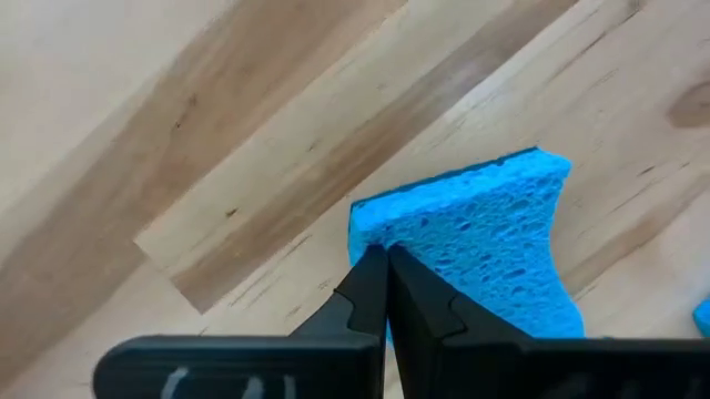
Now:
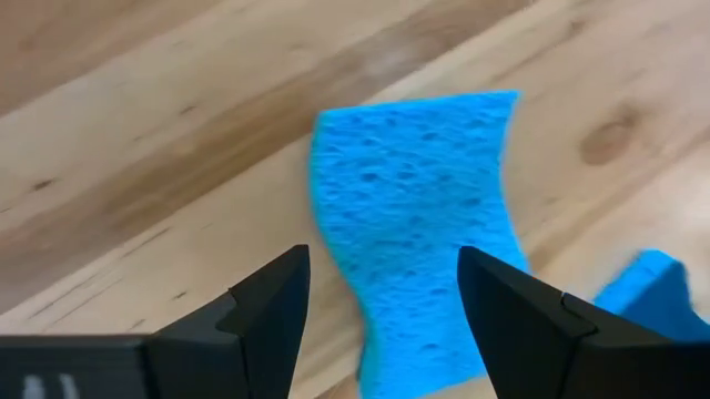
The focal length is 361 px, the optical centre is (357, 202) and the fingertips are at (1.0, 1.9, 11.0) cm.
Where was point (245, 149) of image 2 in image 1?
[355, 169]
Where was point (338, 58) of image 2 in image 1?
[415, 87]
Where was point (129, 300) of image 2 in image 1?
[288, 292]
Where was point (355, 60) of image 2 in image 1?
[428, 85]
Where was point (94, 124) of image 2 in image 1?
[257, 168]
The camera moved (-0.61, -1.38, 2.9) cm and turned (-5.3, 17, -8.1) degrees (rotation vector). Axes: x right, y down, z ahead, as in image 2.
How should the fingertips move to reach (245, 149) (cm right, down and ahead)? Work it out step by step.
In image 1: (355, 169)
Lens distortion: small
With the camera's turn undone = (355, 169) rotated by (5.3, -17, 8.1) degrees = (252, 125)
Shift in y = 125 - 149 = -24 px
Pixels from centre = 125 - 202 = -77 px
Depth = (focal length * move down - pixels from centre * move ahead) / shift = (361 * (-1.38) - (-77) * 2.9) / (-24) = (-498.18 - (-223.3)) / (-24) = -274.88 / (-24) = 11.5 cm
Right of the camera = (x - centre x) * depth / focal length = (245 - 357) * 11.5 / 361 = -3.6 cm
Down from the camera = (y - centre y) * depth / focal length = (149 - 202) * 11.5 / 361 = -1.7 cm
Offset = (right, down, depth) - fingertips = (-3.6, -1.7, 11.5) - (1.0, 1.9, 11.0) = (-4.6, -3.6, 0.5) cm
Is that point where the fingertips would close? no
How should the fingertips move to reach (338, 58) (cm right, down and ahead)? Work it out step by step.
In image 1: (415, 87)
Lens distortion: small
With the camera's turn undone = (415, 87) rotated by (5.3, -17, 8.1) degrees = (326, 52)
Shift in x = 326 - 338 = -12 px
Pixels from centre = 326 - 357 = -31 px
Depth = (focal length * move right - pixels from centre * move ahead) / shift = (361 * (-0.61) - (-31) * 2.9) / (-12) = (-220.21 - (-89.9)) / (-12) = -130.31 / (-12) = 10.9 cm
Right of the camera = (x - centre x) * depth / focal length = (338 - 357) * 10.9 / 361 = -0.6 cm
Down from the camera = (y - centre y) * depth / focal length = (58 - 202) * 10.9 / 361 = -4.3 cm
Offset = (right, down, depth) - fingertips = (-0.6, -4.3, 10.9) - (1.0, 1.9, 11.0) = (-1.6, -6.2, -0.1) cm
Is that point where the fingertips would close? no
